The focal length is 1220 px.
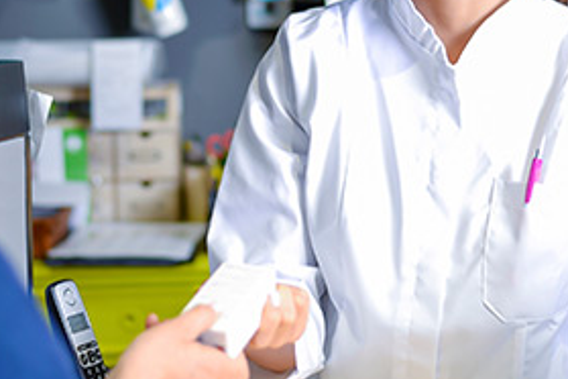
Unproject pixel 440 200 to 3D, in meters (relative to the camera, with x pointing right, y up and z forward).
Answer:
(0.23, -0.02, 1.79)

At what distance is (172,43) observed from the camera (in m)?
3.67

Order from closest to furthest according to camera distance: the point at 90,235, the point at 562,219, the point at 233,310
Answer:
the point at 233,310 < the point at 562,219 < the point at 90,235

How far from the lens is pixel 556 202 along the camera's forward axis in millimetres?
1756

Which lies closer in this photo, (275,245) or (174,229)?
(275,245)

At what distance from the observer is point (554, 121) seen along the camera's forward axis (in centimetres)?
178

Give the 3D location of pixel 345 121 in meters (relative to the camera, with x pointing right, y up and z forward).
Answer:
(0.09, 0.10, 1.83)

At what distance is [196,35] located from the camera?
3658 mm

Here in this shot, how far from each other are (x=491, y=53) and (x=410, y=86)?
130mm

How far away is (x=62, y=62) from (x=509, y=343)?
79.2 inches

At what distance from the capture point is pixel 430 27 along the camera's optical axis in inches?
71.6

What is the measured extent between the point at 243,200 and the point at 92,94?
1691mm

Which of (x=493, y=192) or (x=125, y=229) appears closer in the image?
(x=493, y=192)

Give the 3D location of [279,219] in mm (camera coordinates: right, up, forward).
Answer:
(-6, -44, 1823)

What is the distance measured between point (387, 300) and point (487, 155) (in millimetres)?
254

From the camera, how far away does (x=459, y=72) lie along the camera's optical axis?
182 cm

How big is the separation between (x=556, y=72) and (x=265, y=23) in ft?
6.03

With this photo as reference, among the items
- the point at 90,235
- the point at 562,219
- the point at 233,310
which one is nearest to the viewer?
the point at 233,310

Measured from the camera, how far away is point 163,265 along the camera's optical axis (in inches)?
126

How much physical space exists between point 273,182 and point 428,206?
9.2 inches

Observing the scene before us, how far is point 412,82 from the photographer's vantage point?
1837mm

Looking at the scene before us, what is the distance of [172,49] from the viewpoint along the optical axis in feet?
12.0

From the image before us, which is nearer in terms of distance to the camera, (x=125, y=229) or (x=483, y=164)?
(x=483, y=164)
